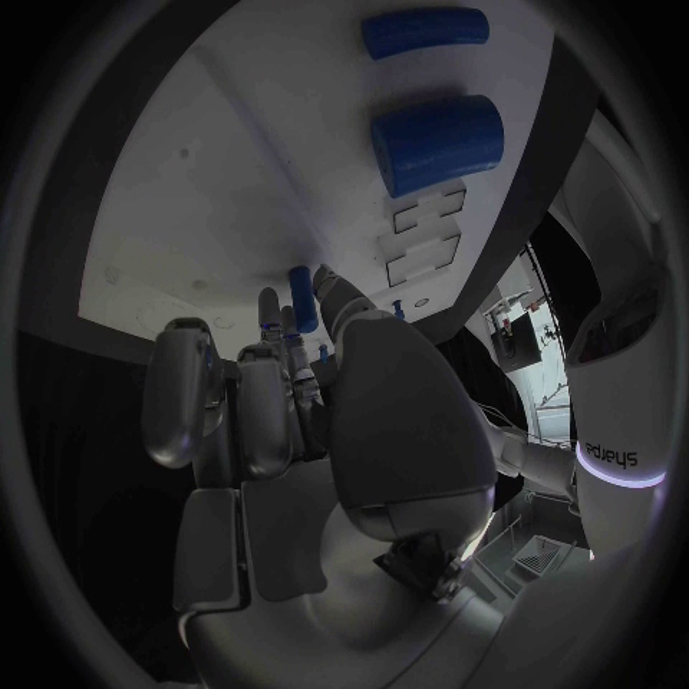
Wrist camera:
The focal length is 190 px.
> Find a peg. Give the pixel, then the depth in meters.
<302, 287>, 0.131 m
